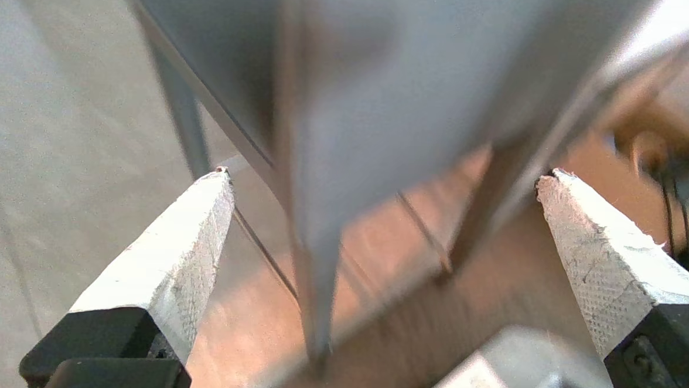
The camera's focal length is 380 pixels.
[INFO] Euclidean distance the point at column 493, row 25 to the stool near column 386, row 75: 8.6 centimeters.
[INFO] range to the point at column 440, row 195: 109.9 centimeters.
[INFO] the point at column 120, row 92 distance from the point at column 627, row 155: 147.8 centimeters.
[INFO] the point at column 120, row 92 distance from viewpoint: 120.7 centimeters.
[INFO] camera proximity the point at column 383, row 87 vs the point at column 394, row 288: The point at column 383, row 87.
